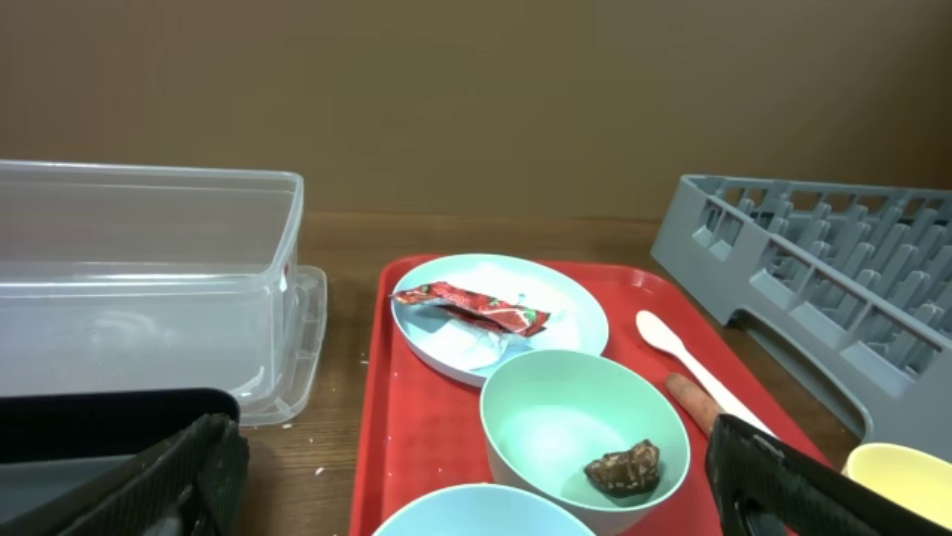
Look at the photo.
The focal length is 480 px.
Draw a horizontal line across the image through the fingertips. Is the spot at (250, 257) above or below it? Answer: Above.
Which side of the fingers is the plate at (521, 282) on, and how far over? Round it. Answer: Right: 4 cm.
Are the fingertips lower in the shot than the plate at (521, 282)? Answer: Yes.
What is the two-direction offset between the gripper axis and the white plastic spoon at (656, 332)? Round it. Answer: Right: 16 cm / down: 16 cm.
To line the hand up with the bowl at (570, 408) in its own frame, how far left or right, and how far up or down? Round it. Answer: Right: 6 cm / down: 16 cm.
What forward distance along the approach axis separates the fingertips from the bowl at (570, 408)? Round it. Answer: 18 cm.
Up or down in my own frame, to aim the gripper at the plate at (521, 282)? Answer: Down.
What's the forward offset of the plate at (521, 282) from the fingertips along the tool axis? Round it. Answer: 34 cm.
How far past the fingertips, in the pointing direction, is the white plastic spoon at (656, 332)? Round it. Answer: 29 cm.
